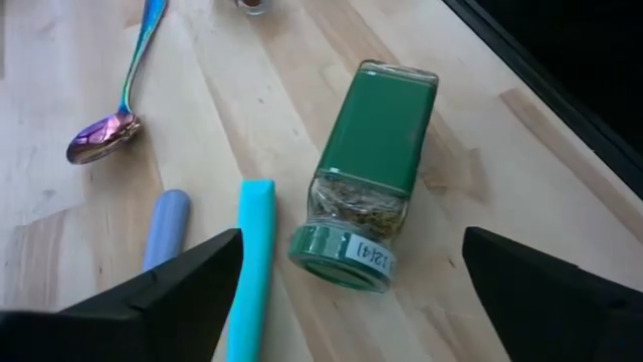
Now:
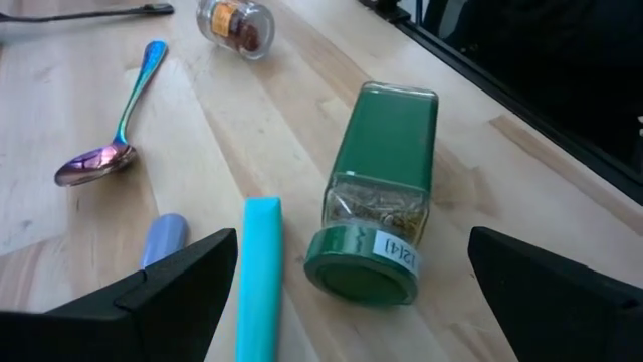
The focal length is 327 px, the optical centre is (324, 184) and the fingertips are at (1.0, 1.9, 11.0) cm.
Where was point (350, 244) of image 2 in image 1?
[326, 246]
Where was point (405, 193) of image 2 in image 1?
[386, 192]
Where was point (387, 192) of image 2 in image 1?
[368, 190]
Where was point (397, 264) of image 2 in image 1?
[367, 267]
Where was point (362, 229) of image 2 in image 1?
[337, 233]
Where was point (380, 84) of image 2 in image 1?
[378, 64]
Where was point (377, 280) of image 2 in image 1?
[351, 275]
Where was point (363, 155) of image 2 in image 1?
[348, 151]
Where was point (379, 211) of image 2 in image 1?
[359, 209]
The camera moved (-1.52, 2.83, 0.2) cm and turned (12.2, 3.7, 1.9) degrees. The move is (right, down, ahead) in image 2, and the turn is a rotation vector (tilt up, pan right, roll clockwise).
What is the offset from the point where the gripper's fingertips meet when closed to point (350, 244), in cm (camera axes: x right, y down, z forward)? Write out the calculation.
In image 1: (326, 246)
Lens distortion: small
Corrected for the turn = (326, 246) rotated by (-12.2, -3.7, -1.9) degrees = (308, 323)
Shift in y = 323 - 244 = 79 px
Pixels from centre = 323 - 184 = 139 px
Depth = (focal length * move down - pixels from centre * move ahead) / shift = (327 * 2.83 - 139 * 0.2) / 79 = (925.41 - 27.8) / 79 = 897.61 / 79 = 11.4 cm
Right of the camera = (x - centre x) * depth / focal length = (350 - 324) * 11.4 / 327 = 0.9 cm
Down from the camera = (y - centre y) * depth / focal length = (244 - 184) * 11.4 / 327 = 2.1 cm
From the fingertips = (right, down, depth) - fingertips = (0.9, 2.1, 11.4) - (1.0, 1.9, 11.0) = (-0.1, 0.2, 0.4) cm
If I closed now, would that point be between the fingertips? yes
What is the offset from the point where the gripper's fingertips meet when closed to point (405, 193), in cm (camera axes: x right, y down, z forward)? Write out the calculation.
In image 1: (386, 192)
Lens distortion: small
Corrected for the turn = (386, 192) rotated by (-12.2, -3.7, -1.9) degrees = (367, 261)
Shift in y = 261 - 193 = 68 px
Pixels from centre = 261 - 184 = 77 px
Depth = (focal length * move down - pixels from centre * move ahead) / shift = (327 * 2.83 - 77 * 0.2) / 68 = (925.41 - 15.4) / 68 = 910.01 / 68 = 13.4 cm
Right of the camera = (x - centre x) * depth / focal length = (405 - 324) * 13.4 / 327 = 3.3 cm
Down from the camera = (y - centre y) * depth / focal length = (193 - 184) * 13.4 / 327 = 0.4 cm
From the fingertips = (right, down, depth) - fingertips = (3.3, 0.4, 13.4) - (1.0, 1.9, 11.0) = (2.3, -1.5, 2.4) cm
If I closed now, would that point be between the fingertips? no
